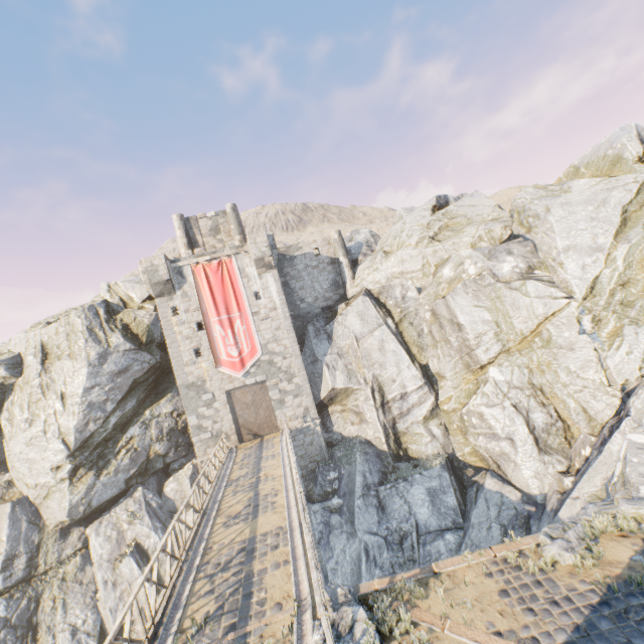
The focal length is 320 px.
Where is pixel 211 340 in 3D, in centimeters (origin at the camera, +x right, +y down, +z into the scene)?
(-805, 136, 2352)

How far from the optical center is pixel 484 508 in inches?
669

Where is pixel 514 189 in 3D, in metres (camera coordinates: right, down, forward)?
(41.14, -28.25, 68.75)

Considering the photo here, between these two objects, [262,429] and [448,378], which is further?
[262,429]

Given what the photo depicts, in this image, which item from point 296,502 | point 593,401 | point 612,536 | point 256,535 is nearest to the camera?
point 612,536

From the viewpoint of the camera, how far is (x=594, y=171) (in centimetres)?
1897

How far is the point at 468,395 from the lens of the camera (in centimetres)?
1995

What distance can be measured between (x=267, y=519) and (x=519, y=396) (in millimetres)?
14092

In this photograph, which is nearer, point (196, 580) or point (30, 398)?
point (196, 580)

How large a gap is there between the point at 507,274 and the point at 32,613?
33.7 meters

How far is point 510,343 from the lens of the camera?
1838 centimetres

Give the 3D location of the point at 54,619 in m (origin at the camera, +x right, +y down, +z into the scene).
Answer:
(-15.18, 16.90, 18.30)

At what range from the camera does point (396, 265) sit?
1029 inches

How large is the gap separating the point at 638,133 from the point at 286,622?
26591 millimetres

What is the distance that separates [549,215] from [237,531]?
22.2m

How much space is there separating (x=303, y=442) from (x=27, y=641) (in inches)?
711

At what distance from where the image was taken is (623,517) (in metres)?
7.30

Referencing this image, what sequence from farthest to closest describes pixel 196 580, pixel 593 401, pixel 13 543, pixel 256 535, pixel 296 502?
1. pixel 13 543
2. pixel 593 401
3. pixel 296 502
4. pixel 256 535
5. pixel 196 580

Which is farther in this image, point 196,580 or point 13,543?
point 13,543

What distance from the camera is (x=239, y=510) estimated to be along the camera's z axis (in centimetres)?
1310

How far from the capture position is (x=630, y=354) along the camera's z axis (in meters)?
14.0

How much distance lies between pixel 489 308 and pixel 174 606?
778 inches

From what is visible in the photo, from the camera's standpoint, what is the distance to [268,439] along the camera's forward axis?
22.5 meters
